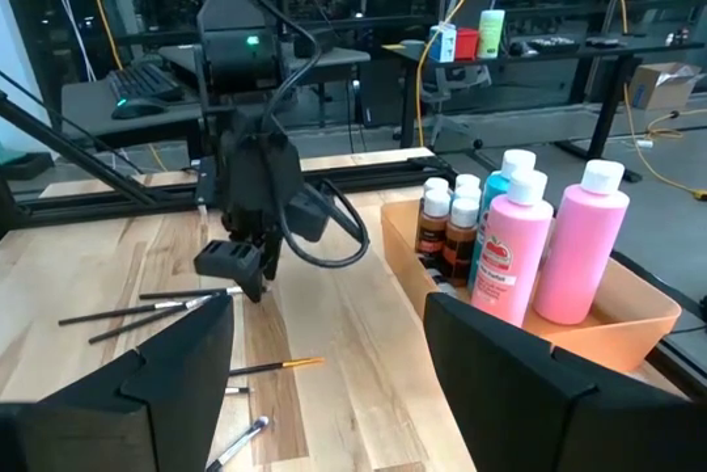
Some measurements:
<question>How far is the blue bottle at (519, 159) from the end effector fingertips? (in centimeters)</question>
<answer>35.1 cm</answer>
